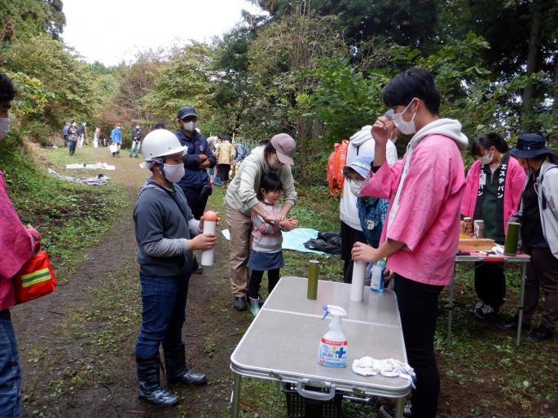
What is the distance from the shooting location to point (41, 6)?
1377 cm

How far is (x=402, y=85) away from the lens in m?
2.23

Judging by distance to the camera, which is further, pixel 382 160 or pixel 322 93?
pixel 322 93

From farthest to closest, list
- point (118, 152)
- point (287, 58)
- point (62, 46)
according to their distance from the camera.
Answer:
1. point (118, 152)
2. point (62, 46)
3. point (287, 58)

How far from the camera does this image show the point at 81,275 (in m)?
5.35

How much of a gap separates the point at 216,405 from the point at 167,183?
1.54 meters

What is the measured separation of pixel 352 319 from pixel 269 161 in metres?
2.13

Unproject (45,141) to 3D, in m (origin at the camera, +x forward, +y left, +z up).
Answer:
(23.33, 12.84, 3.73)

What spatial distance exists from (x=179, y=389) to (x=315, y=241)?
4.38 metres

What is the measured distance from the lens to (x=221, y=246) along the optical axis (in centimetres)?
700

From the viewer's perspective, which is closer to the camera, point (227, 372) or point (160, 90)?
point (227, 372)

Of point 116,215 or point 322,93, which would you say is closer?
point 322,93

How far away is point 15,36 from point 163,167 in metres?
12.0

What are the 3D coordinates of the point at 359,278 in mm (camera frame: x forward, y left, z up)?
(2561, -486, -420)

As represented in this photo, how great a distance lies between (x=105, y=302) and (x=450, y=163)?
12.6 feet

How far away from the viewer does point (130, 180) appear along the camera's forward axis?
14.0 meters

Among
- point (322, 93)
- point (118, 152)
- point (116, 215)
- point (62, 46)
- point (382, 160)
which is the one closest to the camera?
point (382, 160)

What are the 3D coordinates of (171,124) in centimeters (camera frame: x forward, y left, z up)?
(2655, 672, 527)

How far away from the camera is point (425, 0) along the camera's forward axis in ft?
42.8

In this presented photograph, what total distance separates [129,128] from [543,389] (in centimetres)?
3146

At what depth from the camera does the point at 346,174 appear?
3604 millimetres

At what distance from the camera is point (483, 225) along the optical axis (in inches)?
171

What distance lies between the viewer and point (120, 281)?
5.18m
